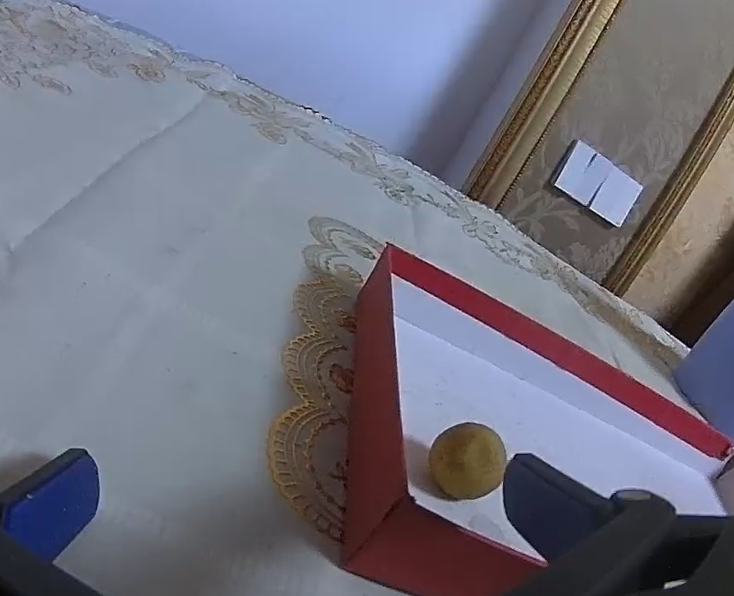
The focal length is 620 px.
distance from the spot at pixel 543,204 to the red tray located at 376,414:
0.87 m.
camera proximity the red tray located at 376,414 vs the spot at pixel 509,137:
The red tray located at 376,414.
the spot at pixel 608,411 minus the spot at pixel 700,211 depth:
-0.75 m.
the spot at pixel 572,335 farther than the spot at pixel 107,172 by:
0.20 m.
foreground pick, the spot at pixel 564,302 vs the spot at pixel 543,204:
The spot at pixel 564,302.
